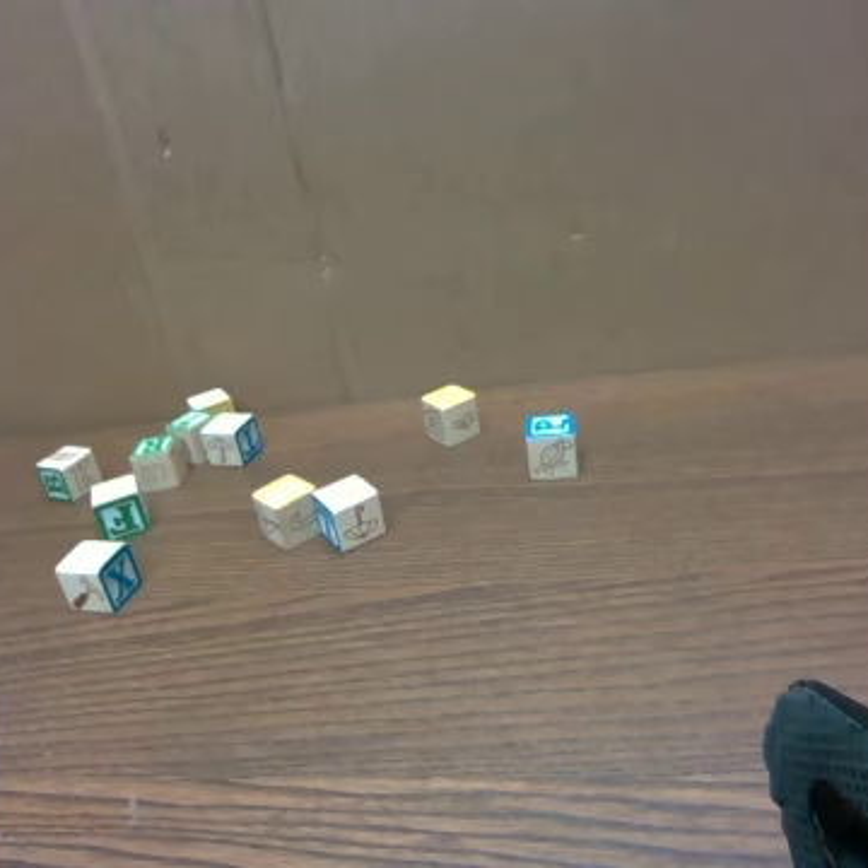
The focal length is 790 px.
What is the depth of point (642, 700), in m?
0.32
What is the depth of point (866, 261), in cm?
55.0
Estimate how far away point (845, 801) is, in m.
0.08
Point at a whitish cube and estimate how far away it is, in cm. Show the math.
Pixel: (100, 575)
Opposite edges: (56, 576), (143, 576)
Size in the image = 143 − 56 = 87 px
True size ≈ 4.7 cm
Distance from the camera = focal length × true size / size in the image = 790 × 4.7 / 87 = 42.7 cm
